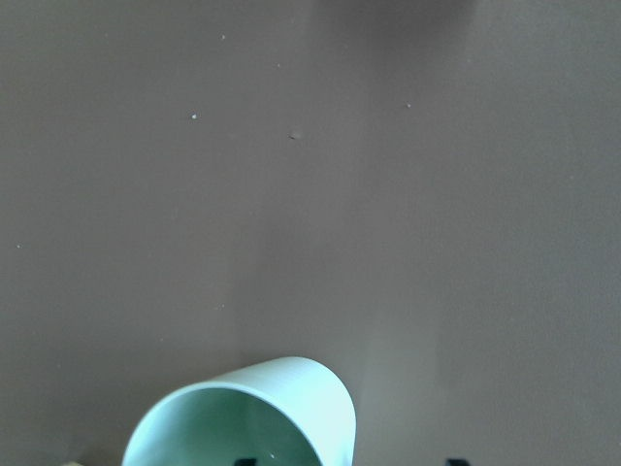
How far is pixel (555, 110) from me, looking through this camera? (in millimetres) 194 millimetres from the camera.
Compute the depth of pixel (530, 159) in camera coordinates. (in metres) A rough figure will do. That's 0.20 metres.
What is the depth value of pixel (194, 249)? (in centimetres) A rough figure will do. Depth: 24 centimetres.
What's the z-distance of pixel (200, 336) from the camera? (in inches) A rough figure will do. The camera is 9 inches from pixel (200, 336).
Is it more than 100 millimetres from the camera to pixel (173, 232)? Yep
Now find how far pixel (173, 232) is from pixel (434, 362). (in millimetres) About 148 millimetres apart.
